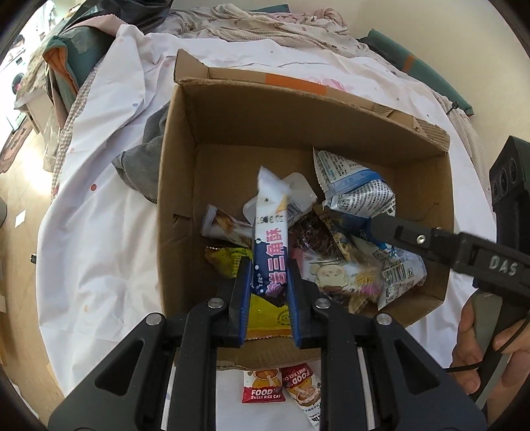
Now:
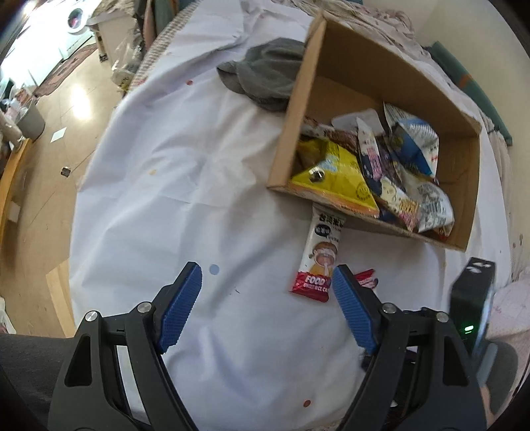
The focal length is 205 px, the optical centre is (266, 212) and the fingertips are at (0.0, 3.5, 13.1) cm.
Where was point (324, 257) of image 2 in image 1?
[265, 371]
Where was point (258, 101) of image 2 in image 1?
[155, 203]
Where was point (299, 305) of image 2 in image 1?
[258, 407]
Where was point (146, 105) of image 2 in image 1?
[61, 229]
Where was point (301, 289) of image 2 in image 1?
[251, 400]
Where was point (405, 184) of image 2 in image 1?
[356, 254]
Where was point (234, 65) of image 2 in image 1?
[121, 161]
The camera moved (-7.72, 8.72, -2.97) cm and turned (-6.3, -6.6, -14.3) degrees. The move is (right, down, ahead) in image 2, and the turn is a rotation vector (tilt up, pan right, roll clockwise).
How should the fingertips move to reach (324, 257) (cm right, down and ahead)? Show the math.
In image 1: (265, 371)
Lens distortion: too large to triangulate
Depth: about 20.0 cm
Right of the camera: about 6.0 cm
Down from the camera: about 4.6 cm
Offset = (right, down, depth) - fingertips = (6.0, 4.6, 20.0) - (0.0, 3.5, 13.1) = (6.0, 1.1, 6.9) cm
Between the fingers? no
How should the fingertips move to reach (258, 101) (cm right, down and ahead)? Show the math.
In image 1: (155, 203)
Lens distortion: too large to triangulate
Depth: about 24.9 cm
Right of the camera: about -1.1 cm
Down from the camera: about -15.0 cm
Offset = (right, down, depth) - fingertips = (-1.1, -15.0, 24.9) - (0.0, 3.5, 13.1) = (-1.1, -18.5, 11.8) cm
Between the fingers? no
